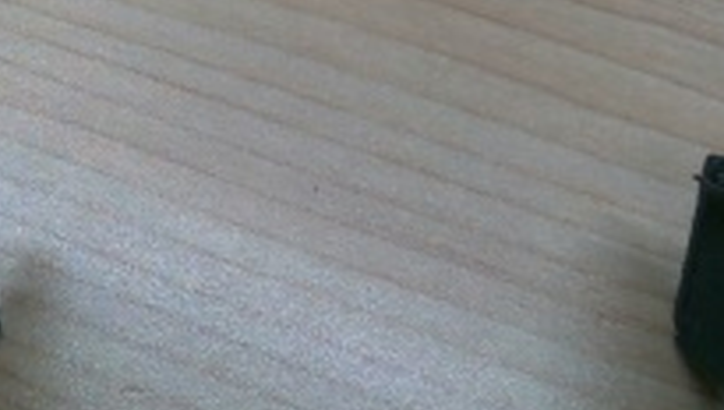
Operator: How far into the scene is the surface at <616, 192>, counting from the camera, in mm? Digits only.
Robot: 112
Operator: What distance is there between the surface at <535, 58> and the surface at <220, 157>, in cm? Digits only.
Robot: 5.0
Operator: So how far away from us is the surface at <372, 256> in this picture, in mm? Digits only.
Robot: 104
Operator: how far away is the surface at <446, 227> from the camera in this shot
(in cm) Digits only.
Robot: 10.7
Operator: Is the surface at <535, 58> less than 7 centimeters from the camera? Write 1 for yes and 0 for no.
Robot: 0
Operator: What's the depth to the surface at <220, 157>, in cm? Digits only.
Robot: 10.7
